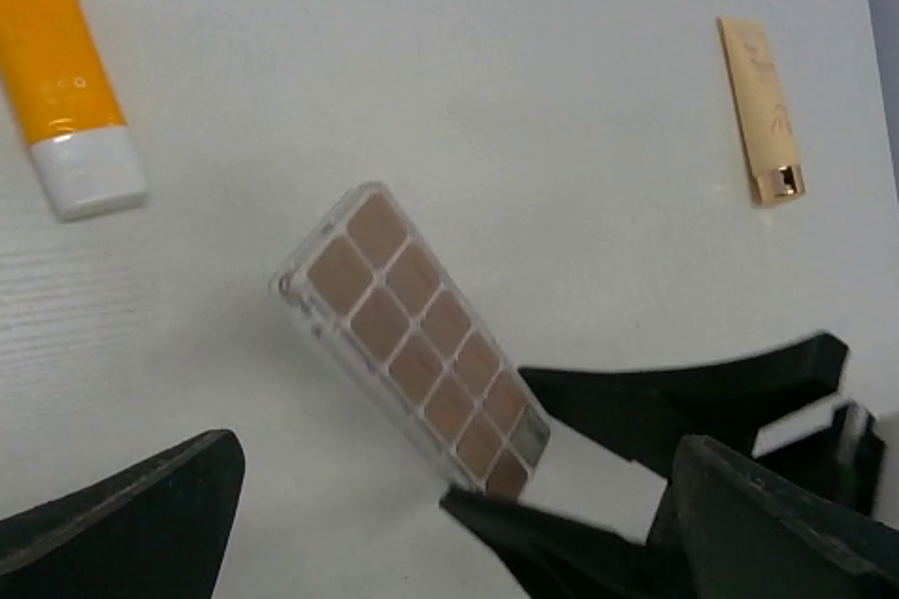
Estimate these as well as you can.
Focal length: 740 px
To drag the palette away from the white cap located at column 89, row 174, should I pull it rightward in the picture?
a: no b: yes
b
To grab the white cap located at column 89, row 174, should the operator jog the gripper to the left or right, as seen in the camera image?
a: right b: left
b
